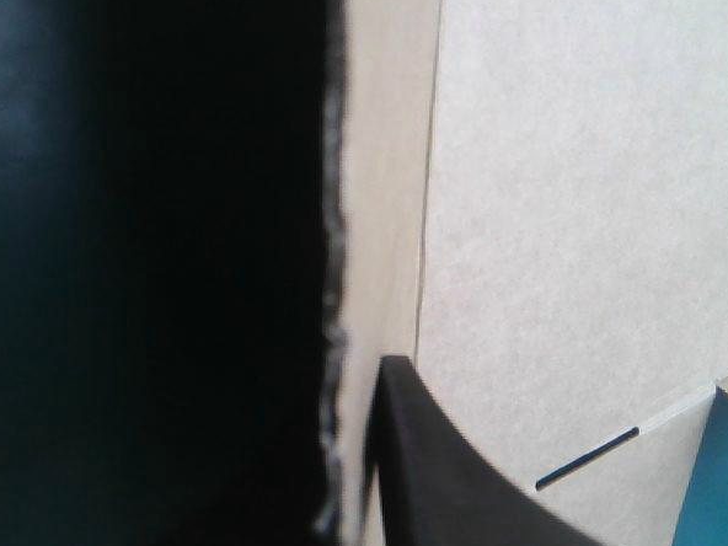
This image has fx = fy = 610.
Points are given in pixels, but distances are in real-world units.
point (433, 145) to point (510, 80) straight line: 28mm
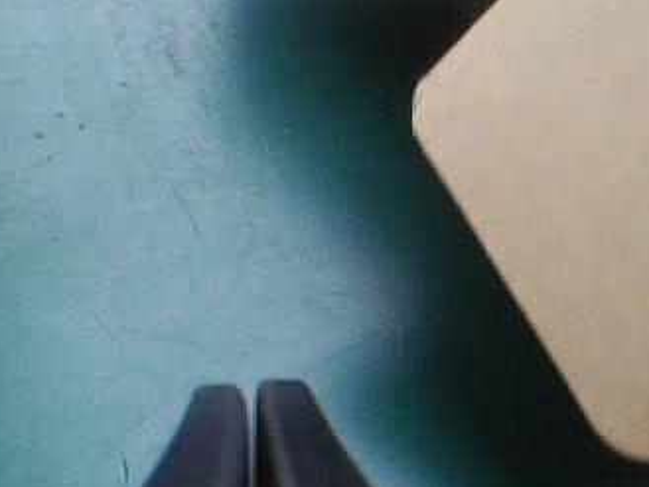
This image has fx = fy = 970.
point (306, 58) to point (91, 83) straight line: 92mm
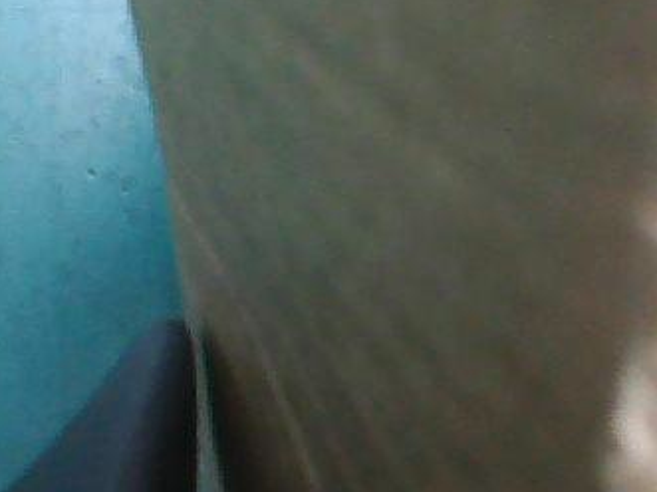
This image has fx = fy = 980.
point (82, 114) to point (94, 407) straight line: 171mm
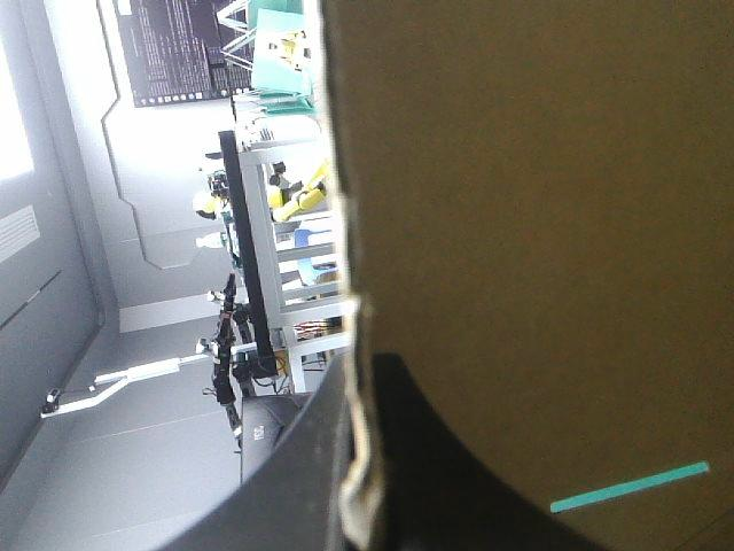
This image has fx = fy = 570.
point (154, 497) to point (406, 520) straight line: 3709mm
